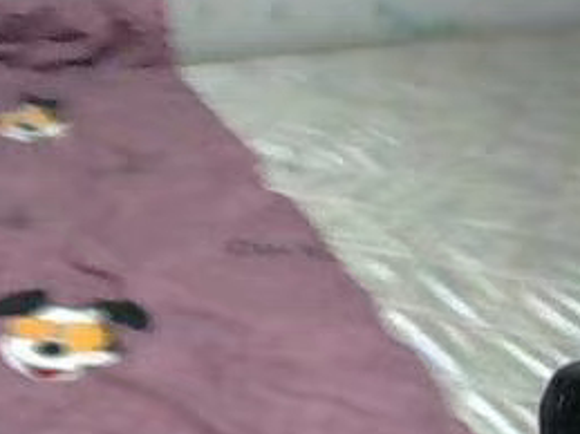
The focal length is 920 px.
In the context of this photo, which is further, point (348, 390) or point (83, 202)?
point (83, 202)

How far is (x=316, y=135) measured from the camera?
3.937 feet

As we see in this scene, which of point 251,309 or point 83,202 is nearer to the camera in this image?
point 251,309

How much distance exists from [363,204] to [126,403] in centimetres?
44.1

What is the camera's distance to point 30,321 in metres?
0.74

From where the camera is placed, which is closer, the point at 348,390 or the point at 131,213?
the point at 348,390

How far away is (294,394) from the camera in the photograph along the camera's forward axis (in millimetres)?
654

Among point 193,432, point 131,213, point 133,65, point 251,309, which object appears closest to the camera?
point 193,432

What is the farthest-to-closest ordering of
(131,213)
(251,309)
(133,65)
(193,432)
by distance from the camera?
1. (133,65)
2. (131,213)
3. (251,309)
4. (193,432)

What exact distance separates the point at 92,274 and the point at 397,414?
1.047 feet

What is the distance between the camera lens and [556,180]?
109.6 cm

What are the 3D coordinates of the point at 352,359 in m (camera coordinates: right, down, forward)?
(0.046, 0.109, 0.692)

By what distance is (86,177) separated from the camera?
981mm

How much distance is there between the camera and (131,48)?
1296 millimetres

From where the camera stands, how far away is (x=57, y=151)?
3.420 ft

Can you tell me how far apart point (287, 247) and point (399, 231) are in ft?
0.49

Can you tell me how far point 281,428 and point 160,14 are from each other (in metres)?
0.82

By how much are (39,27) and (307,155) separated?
16.86 inches

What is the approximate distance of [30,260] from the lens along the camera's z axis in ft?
2.70

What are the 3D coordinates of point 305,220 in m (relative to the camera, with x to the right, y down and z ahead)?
(0.013, 0.005, 0.924)

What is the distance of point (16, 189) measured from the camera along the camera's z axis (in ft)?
3.10

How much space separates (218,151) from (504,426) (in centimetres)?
50.1

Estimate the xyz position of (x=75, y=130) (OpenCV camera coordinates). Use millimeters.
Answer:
(-259, -102, 1093)
